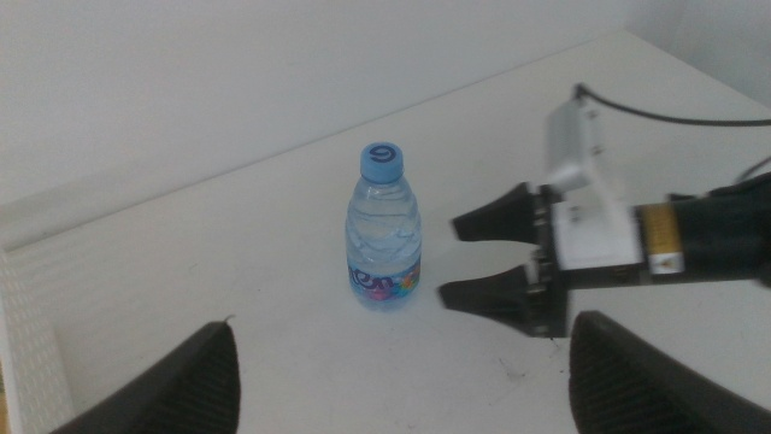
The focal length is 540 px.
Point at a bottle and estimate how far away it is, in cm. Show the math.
Pixel: (386, 229)
Opposite edges: (346, 225), (420, 222)
Apparent size = sqrt((420 - 346)^2 + (225 - 222)^2) = 74 px
True size ≈ 6.1 cm
Distance = focal length * true size / apparent size = 540 * 6.1 / 74 = 44.5 cm
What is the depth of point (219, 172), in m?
0.64
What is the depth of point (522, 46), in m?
0.76
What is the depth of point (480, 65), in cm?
74.5
